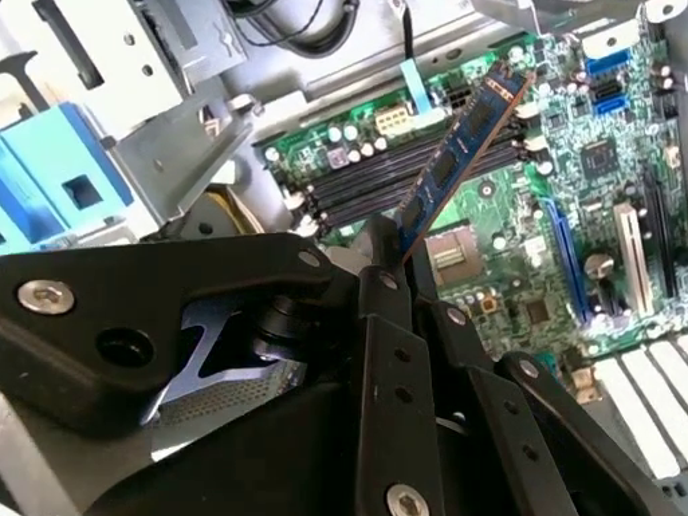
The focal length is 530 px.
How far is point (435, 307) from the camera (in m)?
0.125
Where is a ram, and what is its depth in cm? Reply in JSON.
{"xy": [466, 150], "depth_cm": 13.5}
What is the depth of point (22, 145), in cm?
17.4
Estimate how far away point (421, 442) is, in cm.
7.3
